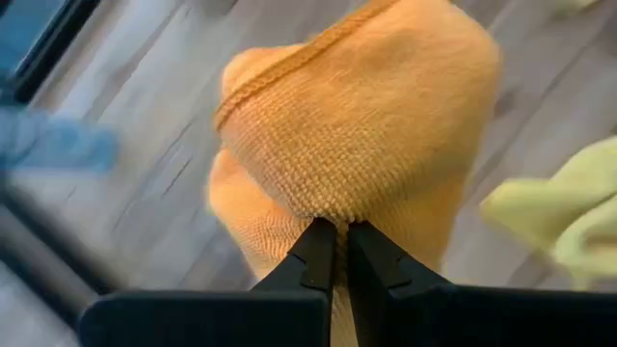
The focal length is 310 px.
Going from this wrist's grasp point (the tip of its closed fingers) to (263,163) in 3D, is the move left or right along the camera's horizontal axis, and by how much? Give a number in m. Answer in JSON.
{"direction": "left", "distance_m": 0.025}

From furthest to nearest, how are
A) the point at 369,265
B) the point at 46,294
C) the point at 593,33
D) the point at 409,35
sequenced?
the point at 46,294 → the point at 593,33 → the point at 409,35 → the point at 369,265

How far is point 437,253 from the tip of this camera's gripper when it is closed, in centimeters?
4.3

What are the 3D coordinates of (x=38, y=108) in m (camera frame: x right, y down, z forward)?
(-0.360, -0.090, 0.408)

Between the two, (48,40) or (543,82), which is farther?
(48,40)

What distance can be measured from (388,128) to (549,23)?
362 mm

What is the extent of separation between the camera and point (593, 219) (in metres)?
0.28

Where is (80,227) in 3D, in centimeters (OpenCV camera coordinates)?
(-29.6, 6.6, 39.8)

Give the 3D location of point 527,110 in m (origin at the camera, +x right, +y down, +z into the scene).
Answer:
(0.235, -0.071, 0.334)

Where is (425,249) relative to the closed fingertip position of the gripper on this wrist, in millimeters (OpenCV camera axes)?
(33, 8, 6)

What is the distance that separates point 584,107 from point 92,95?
1.895 ft

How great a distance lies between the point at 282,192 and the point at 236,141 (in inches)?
0.94

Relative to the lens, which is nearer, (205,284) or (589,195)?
(589,195)

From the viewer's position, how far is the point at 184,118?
1.258 feet

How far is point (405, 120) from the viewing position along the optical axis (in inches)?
3.92

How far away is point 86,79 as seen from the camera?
15.76 inches

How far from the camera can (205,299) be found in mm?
34

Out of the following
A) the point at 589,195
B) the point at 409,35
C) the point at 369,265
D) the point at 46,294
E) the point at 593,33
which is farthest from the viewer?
the point at 46,294

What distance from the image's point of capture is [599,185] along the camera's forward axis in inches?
11.25

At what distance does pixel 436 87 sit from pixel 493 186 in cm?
28.5

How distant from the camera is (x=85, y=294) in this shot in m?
0.39

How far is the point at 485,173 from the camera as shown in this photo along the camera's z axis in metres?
0.34

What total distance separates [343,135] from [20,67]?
1.658 ft

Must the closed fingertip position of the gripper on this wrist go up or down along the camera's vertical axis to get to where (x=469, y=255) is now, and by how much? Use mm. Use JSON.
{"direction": "down", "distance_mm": 68}

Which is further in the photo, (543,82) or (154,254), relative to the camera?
(154,254)

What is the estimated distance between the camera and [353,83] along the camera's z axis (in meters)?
0.10

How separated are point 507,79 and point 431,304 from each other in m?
0.38
